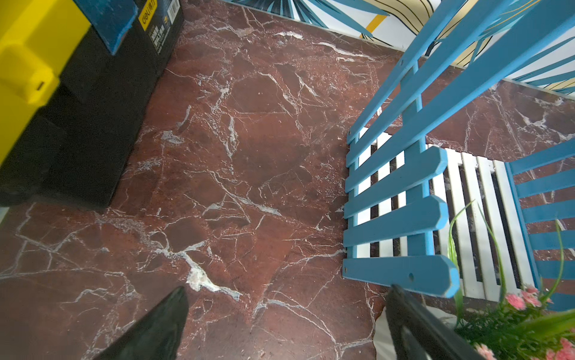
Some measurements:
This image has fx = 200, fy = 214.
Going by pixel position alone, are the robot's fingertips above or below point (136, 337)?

Above.

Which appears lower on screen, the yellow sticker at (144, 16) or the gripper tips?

The gripper tips.

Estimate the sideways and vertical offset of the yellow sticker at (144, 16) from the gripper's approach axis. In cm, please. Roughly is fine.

18 centimetres to the left, then 14 centimetres up.

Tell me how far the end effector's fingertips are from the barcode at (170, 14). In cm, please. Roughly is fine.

Approximately 40 centimetres.

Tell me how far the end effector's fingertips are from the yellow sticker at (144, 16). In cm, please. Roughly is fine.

Approximately 34 centimetres.

